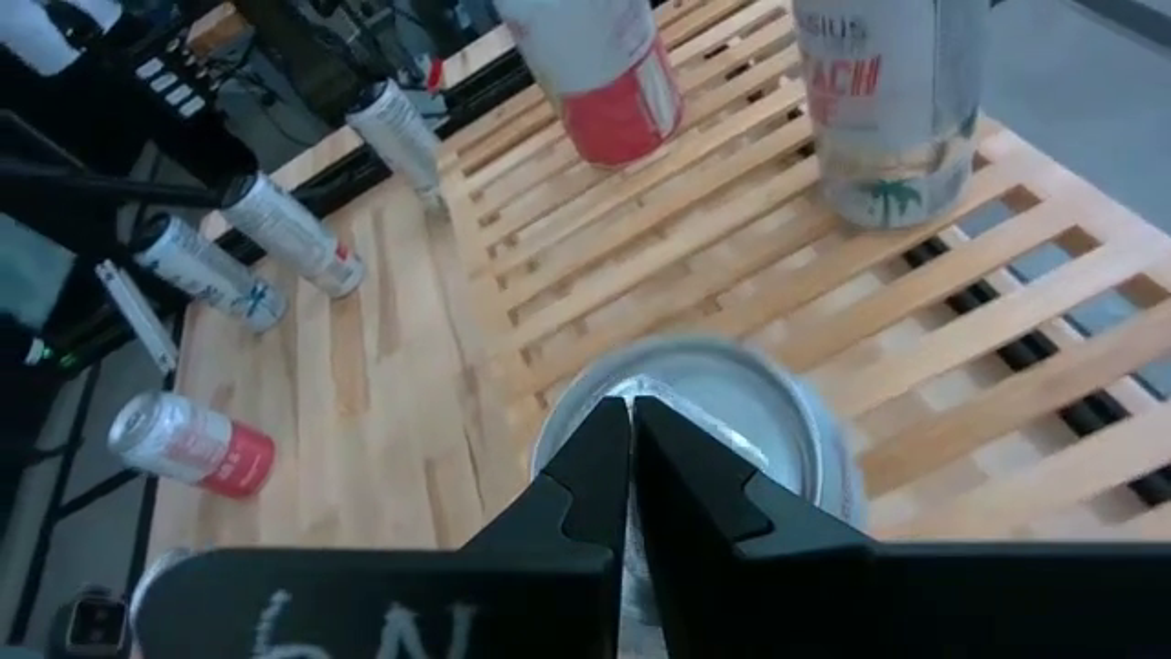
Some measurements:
how big is the white can @ (266, 213) lengthwise 15.2 cm
Would you mind estimating how wide the white can @ (266, 213) is? 5.6 cm
How wide does the hand have to open to take the silver-and-red soda can @ (176, 440)? 6.3 cm
How far would I have to move to get from the silver can @ (891, 52) to the silver-and-red soda can @ (176, 440) in a straight line? 55.5 cm
